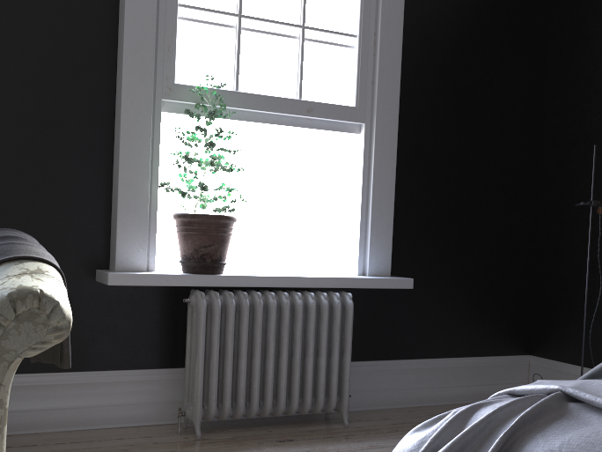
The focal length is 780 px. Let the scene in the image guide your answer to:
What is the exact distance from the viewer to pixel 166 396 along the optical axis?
15.1 feet

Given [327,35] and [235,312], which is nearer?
[235,312]

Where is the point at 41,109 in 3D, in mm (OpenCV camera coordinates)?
(-1423, -637, 4287)

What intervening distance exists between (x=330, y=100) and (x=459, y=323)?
1.89 meters

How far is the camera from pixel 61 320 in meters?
2.69

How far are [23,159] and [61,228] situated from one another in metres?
0.42

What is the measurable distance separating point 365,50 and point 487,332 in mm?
2232

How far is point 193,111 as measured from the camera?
4627mm

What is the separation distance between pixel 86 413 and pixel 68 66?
6.40 ft

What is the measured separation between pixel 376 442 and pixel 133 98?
93.6 inches

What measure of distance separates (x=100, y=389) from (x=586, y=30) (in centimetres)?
411

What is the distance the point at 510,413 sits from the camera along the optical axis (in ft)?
8.05

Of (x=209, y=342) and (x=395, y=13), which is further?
(x=395, y=13)

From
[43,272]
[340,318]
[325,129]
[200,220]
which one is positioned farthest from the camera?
[325,129]

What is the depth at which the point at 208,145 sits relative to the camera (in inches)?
172

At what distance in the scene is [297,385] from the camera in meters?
4.59

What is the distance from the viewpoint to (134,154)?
438cm

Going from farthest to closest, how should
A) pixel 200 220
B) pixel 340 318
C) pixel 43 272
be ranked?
pixel 340 318
pixel 200 220
pixel 43 272

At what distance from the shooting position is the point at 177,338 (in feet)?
15.3

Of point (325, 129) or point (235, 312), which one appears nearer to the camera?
point (235, 312)

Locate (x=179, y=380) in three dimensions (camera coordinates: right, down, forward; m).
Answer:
(-0.73, 0.93, 4.64)

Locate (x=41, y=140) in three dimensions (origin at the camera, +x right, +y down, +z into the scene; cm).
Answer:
(-143, -47, 429)

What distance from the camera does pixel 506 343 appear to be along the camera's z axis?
5.83 metres
